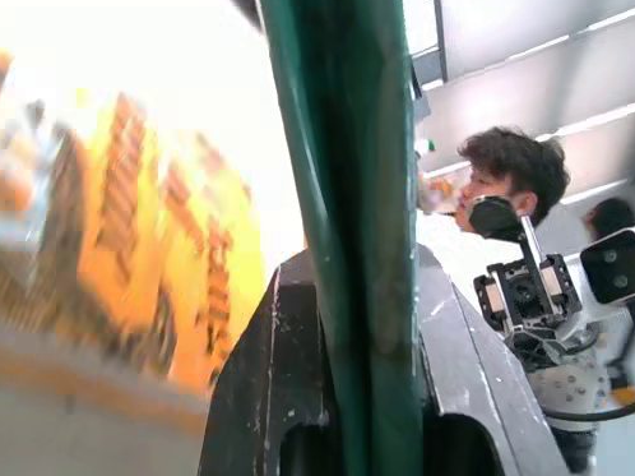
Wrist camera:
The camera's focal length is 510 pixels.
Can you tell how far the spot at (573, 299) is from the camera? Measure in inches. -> 12.8 in
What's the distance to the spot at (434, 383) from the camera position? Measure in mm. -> 61 mm
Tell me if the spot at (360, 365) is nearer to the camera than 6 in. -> yes
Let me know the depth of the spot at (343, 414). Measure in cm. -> 6.3 cm
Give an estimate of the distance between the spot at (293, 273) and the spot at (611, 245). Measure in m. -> 0.309 m
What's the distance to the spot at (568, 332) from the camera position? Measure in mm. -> 325 mm
